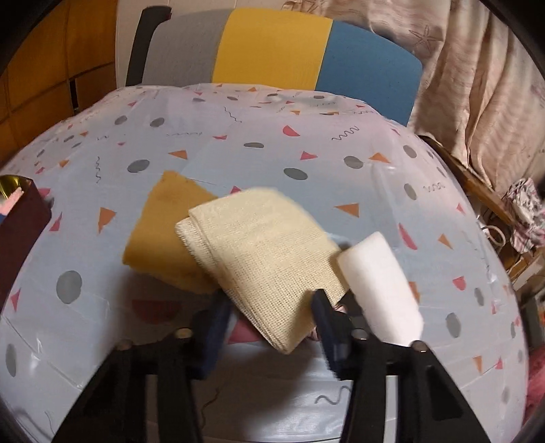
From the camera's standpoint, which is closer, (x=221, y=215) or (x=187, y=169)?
(x=221, y=215)

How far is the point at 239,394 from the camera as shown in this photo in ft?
0.341

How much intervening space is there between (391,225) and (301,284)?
164mm

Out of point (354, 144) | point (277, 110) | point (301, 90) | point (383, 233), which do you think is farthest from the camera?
point (301, 90)

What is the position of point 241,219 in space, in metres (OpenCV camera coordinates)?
(-0.018, -0.011, 0.126)

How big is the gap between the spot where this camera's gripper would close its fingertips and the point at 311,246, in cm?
4.1

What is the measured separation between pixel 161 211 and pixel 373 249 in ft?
0.474

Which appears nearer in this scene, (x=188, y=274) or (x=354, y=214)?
(x=188, y=274)

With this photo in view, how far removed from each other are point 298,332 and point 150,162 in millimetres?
254

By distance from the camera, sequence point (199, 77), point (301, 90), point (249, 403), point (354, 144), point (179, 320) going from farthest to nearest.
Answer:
point (199, 77) → point (301, 90) → point (354, 144) → point (179, 320) → point (249, 403)

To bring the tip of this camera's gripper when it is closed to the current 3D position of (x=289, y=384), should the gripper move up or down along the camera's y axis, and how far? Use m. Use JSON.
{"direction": "down", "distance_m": 0.060}

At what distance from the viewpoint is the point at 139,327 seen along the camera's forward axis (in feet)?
0.375

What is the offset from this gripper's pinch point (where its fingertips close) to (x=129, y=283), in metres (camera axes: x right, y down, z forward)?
(-0.109, -0.002, 0.002)

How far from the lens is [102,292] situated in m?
0.119

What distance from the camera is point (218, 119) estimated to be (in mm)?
356

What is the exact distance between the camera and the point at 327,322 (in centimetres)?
8.6

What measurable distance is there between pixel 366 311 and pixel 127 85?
4.251 ft

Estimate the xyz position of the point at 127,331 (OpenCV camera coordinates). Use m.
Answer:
(-0.100, 0.065, 0.110)

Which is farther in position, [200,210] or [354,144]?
[354,144]

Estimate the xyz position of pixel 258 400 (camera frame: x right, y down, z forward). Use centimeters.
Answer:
(-0.8, 10.3, 10.3)

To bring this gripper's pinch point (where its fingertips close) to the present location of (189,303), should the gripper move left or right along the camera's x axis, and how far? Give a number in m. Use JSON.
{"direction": "left", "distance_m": 0.059}

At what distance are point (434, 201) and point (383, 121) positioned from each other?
0.706ft

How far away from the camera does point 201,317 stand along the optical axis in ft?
0.280

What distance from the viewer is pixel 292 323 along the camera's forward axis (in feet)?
0.365

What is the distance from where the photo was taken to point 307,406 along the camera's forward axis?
0.104m

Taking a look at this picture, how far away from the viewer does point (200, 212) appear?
0.122 metres

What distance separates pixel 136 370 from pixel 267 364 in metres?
0.088
